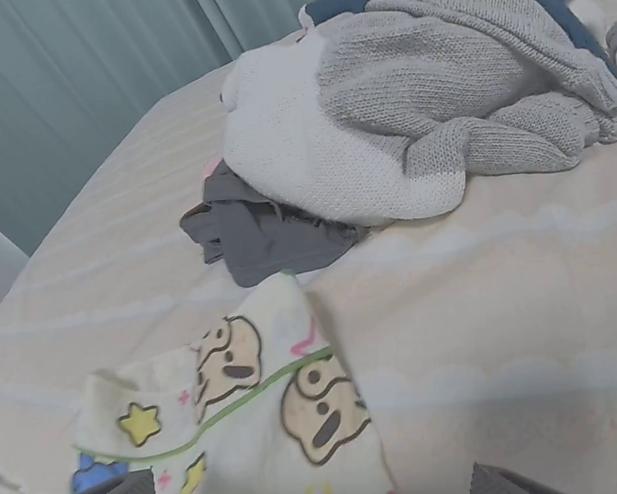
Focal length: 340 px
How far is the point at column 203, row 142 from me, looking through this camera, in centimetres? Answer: Looks like 47cm.
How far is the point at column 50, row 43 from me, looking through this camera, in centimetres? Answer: Looks like 101cm.
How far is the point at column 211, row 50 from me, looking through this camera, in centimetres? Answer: Looks like 109cm.
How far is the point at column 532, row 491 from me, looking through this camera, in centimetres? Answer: Looks like 6cm.
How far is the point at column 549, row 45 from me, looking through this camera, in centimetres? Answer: Looks like 16cm.
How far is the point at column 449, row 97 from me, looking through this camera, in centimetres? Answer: Looks like 18cm.
